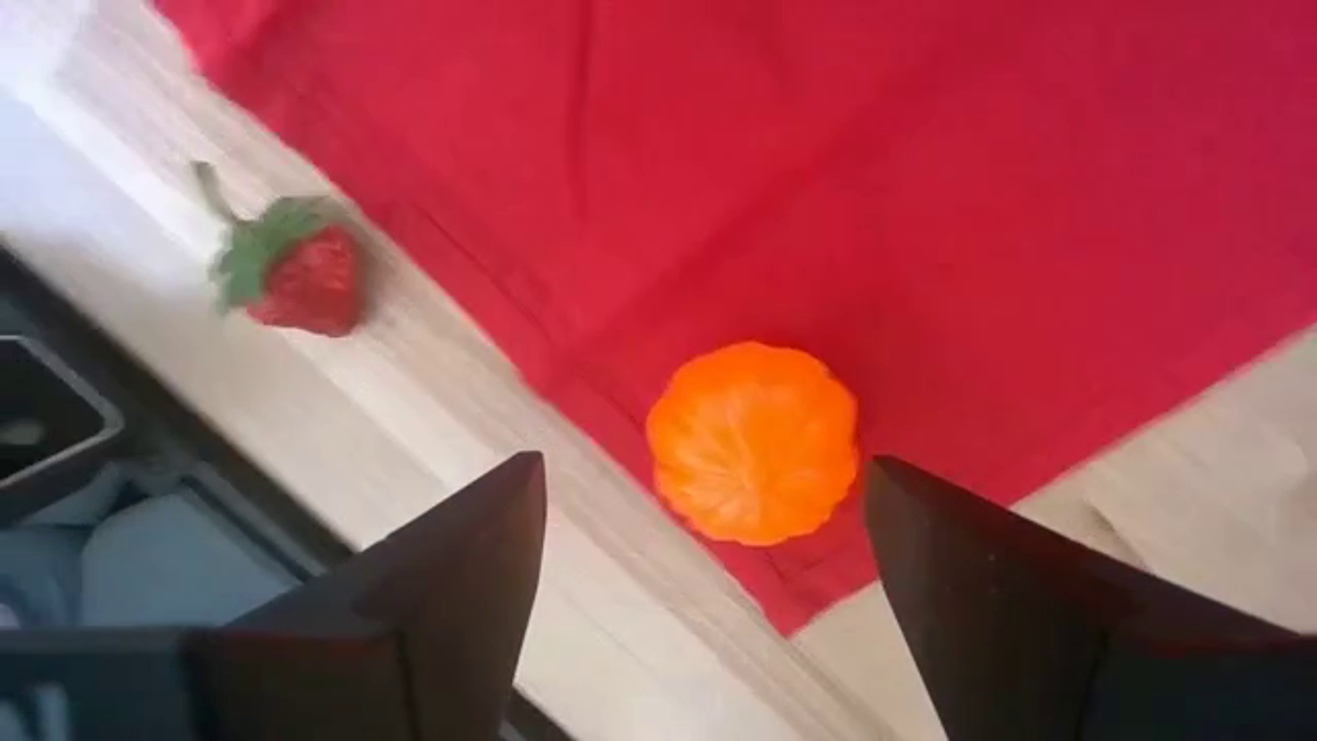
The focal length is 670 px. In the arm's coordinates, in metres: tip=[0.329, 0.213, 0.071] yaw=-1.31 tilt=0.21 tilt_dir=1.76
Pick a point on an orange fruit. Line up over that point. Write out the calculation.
Orange fruit: pixel (752, 414)
Spot straight below the gripper: (748, 373)
Error right in the image ≈ 0.002 m
Error up in the image ≈ -0.008 m
Image right, in the arm's axes = (cos(yaw), sin(yaw)) = (cos(-1.31), sin(-1.31)) = (0.258, -0.966)
Image up, in the arm's axes = (-sin(yaw), cos(yaw)) = (0.966, 0.258)
Move = error right × image right + error up × image up = 0.002 × (0.258, -0.966) + (-0.008) × (0.966, 0.258) = (-0.007, -0.004) m
New position = tip + move = (0.329, 0.213) + (-0.007, -0.004) = (0.322, 0.209) m
Distance to move = √((-0.007)² + (-0.004)²) = 0.008 m
Lined up to begin with (within 0.02 m)? 0.008 < 0.02, so yes
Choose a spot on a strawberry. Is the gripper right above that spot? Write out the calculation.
Strawberry: pixel (285, 266)
Spot straight below the gripper: (748, 373)
Error right in the image ≈ -0.119 m
Error up in the image ≈ 0.021 m
Image right, in the arm's axes = (cos(yaw), sin(yaw)) = (cos(-1.31), sin(-1.31)) = (0.258, -0.966)
Image up, in the arm's axes = (-sin(yaw), cos(yaw)) = (0.966, 0.258)
Move = error right × image right + error up × image up = -0.119 × (0.258, -0.966) + 0.021 × (0.966, 0.258) = (-0.010, 0.120) m
New position = tip + move = (0.329, 0.213) + (-0.010, 0.120) = (0.319, 0.333) m
Distance to move = √((-0.010)² + 0.120²) = 0.120 m
Lined up (within 0.02 m)? 0.120 ≥ 0.02, so no
